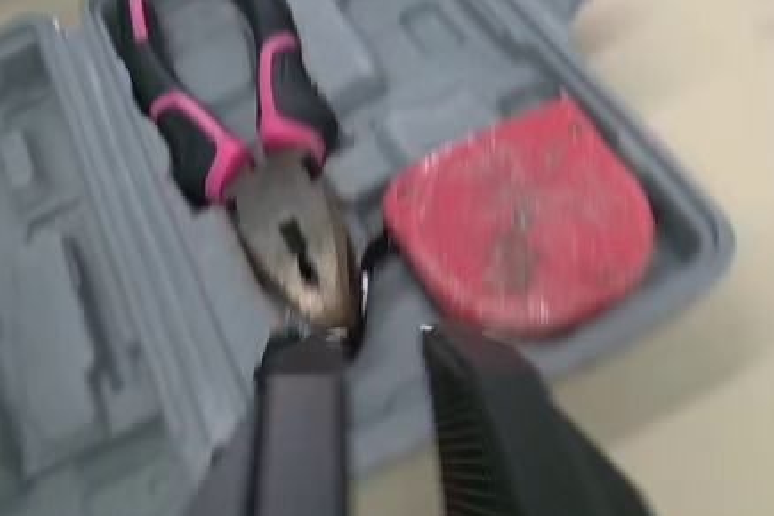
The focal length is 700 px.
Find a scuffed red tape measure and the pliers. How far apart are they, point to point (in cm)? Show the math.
Scuffed red tape measure: at (522, 226), depth ≈ 17.6 cm
Pliers: at (285, 214), depth ≈ 19.2 cm
Gap across the image ≈ 6.1 cm
Depth gap = 19.2 − 17.6 = 1.6 cm
Distance = √(gap across the image² + depth gap²) = √(6.1² + 1.6²) = 6.3 cm
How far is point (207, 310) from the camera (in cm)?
18.8
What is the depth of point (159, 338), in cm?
18.5
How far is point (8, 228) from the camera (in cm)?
22.4
